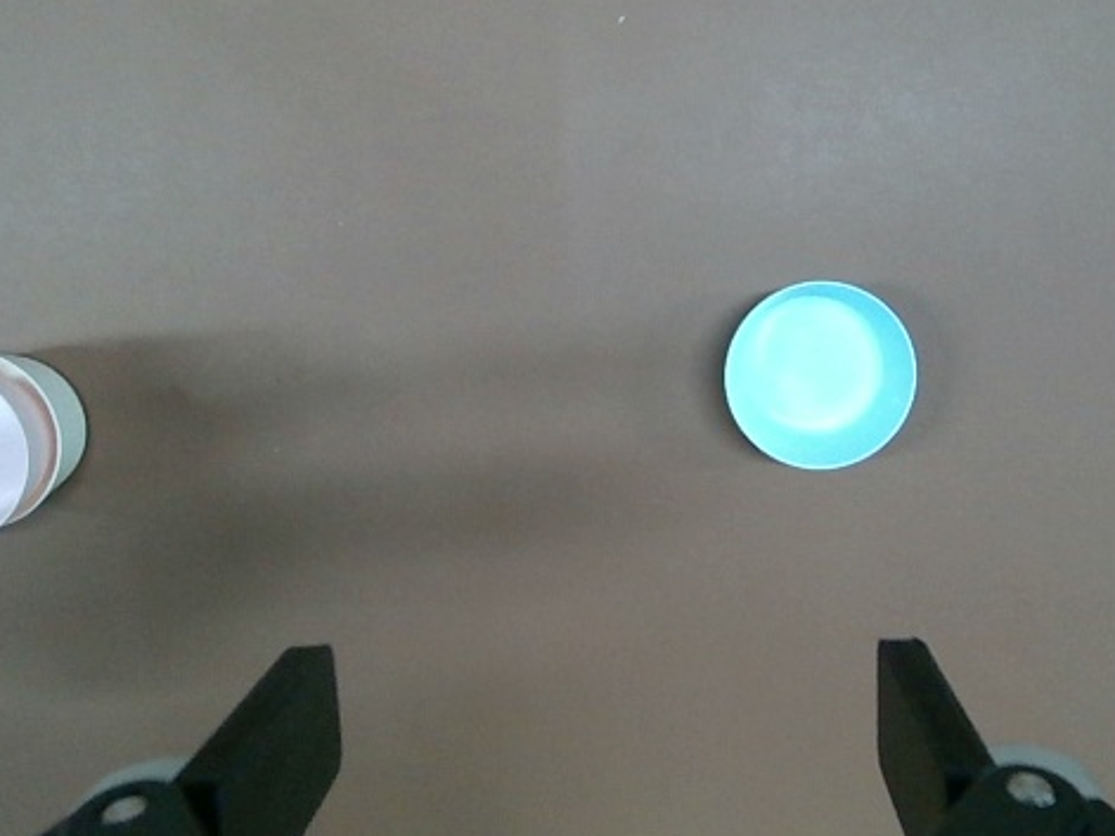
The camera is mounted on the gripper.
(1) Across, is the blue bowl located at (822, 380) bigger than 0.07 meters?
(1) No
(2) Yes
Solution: 2
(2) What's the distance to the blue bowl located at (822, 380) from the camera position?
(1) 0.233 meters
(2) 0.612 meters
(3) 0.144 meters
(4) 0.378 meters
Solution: 2
